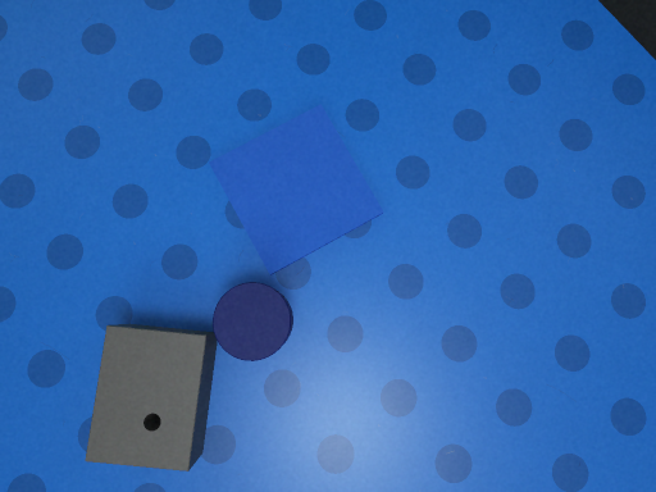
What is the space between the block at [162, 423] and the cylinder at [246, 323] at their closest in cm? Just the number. 0.4
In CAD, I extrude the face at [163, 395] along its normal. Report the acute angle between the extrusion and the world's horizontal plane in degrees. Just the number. 90
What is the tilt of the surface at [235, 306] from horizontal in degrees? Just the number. 0
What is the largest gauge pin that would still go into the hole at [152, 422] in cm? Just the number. 1.0
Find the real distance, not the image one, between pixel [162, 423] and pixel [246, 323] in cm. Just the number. 7.1
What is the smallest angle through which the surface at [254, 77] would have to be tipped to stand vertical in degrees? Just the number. 90
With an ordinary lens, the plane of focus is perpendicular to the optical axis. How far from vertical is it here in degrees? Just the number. 82
